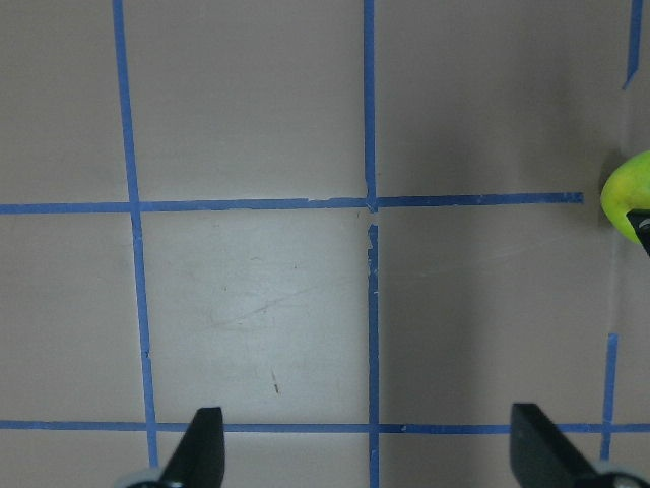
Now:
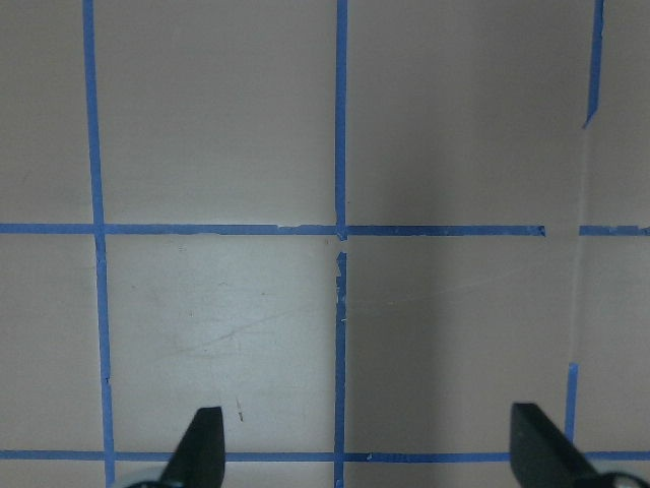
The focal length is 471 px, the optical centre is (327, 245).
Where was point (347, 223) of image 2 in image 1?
[378, 195]
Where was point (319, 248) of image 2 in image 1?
[350, 221]
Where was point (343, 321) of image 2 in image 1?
[375, 294]
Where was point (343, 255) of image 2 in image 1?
[374, 228]
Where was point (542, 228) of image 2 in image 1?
[580, 195]
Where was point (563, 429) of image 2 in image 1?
[602, 401]
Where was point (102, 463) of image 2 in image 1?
[144, 433]
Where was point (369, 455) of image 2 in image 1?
[403, 427]
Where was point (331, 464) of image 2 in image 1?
[366, 435]
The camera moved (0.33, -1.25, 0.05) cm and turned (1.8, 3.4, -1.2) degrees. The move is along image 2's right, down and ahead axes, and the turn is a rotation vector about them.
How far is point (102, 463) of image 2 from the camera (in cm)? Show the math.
In image 1: (144, 433)
Lens distortion: small
Corrected for the turn = (144, 433) rotated by (-1.8, -3.4, 1.2) degrees = (104, 451)
Shift in y = 451 - 463 = -12 px
Pixels from centre = 451 - 245 = 206 px
Depth = (focal length * move down - pixels from centre * move ahead) / shift = (471 * (-1.25) - 206 * 0.05) / (-12) = (-588.75 - 10.3) / (-12) = -599.05 / (-12) = 49.9 cm
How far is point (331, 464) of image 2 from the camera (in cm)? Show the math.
In image 1: (366, 435)
Lens distortion: small
Corrected for the turn = (366, 435) rotated by (-1.8, -3.4, 1.2) degrees = (334, 452)
Shift in y = 452 - 464 = -12 px
Pixels from centre = 452 - 245 = 207 px
Depth = (focal length * move down - pixels from centre * move ahead) / shift = (471 * (-1.25) - 207 * 0.05) / (-12) = (-588.75 - 10.35) / (-12) = -599.1 / (-12) = 49.9 cm
